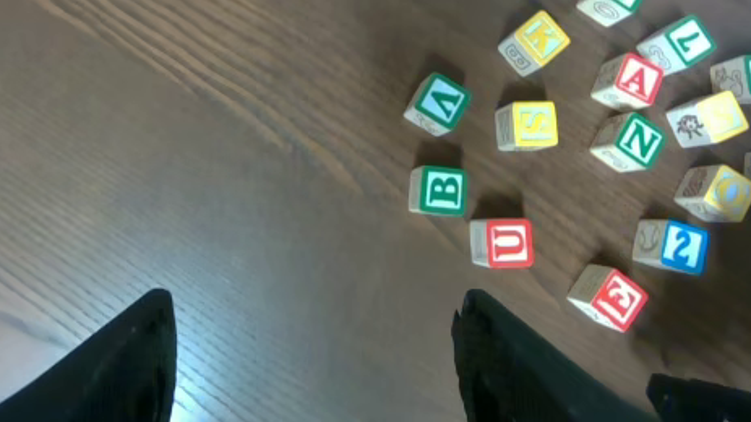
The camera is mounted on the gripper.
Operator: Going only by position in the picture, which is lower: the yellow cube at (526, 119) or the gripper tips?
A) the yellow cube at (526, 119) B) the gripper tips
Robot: B
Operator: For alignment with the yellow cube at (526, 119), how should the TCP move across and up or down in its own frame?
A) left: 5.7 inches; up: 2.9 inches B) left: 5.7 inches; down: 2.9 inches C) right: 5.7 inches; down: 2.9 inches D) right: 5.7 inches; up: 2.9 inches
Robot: C
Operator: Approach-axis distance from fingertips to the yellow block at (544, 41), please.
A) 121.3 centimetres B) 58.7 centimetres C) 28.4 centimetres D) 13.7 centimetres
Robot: C
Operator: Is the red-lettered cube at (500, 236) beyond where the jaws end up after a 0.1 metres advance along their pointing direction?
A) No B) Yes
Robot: B
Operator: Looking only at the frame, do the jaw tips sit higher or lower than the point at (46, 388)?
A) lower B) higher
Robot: B
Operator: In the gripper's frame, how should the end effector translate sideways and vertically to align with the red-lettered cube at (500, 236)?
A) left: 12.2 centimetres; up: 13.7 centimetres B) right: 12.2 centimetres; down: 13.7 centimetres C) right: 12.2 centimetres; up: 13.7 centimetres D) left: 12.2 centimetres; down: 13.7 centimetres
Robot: B
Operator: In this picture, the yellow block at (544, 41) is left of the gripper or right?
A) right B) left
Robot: A
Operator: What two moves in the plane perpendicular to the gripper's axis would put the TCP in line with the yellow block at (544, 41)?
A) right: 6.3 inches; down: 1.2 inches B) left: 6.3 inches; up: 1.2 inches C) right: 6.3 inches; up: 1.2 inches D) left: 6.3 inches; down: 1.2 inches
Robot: A
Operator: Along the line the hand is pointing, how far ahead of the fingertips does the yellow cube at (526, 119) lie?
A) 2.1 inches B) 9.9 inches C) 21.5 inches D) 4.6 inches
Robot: B
